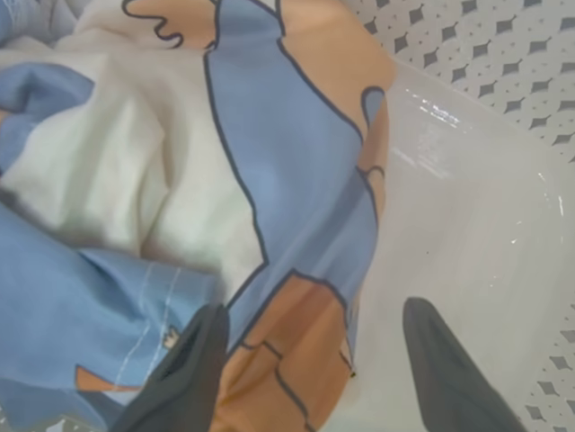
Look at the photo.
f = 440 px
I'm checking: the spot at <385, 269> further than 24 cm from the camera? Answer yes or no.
No

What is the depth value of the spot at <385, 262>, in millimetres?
179 mm

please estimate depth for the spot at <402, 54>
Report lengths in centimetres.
16.4 cm

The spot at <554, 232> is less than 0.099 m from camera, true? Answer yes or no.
No

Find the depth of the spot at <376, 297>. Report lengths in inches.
7.1 in

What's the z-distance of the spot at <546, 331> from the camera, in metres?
0.161 m

